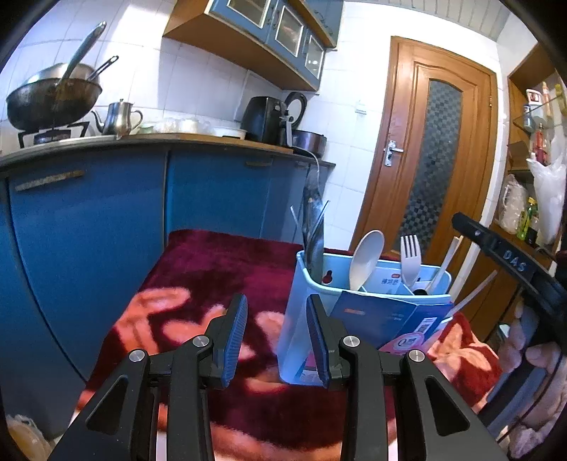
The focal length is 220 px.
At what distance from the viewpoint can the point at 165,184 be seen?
1.522 ft

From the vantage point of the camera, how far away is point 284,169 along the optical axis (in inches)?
36.46

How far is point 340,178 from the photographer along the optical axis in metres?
1.460

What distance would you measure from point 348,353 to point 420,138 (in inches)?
60.41

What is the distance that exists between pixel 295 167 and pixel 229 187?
45.2 centimetres

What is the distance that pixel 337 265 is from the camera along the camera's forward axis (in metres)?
0.202

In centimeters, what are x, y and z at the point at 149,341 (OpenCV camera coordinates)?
(-14.4, 11.0, 19.4)

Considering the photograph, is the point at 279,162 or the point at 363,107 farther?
the point at 363,107

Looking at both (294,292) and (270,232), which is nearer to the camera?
(294,292)

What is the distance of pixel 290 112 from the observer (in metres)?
1.311

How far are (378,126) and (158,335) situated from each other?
1.575m

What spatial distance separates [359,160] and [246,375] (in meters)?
1.482

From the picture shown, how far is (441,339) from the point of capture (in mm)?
268

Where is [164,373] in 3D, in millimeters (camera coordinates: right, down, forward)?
(-41, 47, 60)

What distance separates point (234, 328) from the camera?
0.087 m

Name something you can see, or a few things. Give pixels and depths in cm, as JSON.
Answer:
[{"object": "red blanket", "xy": [213, 270], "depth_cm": 33.3}]

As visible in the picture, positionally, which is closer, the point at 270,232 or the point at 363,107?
the point at 270,232

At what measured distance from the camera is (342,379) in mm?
62
